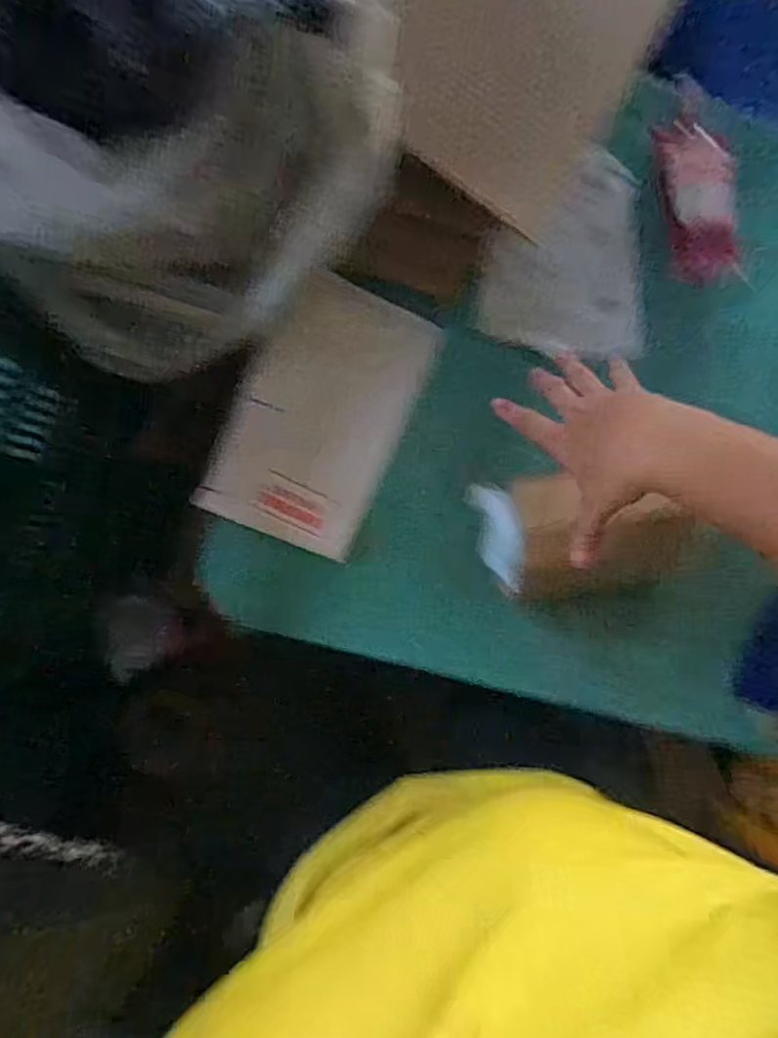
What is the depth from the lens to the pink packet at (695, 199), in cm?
63.2
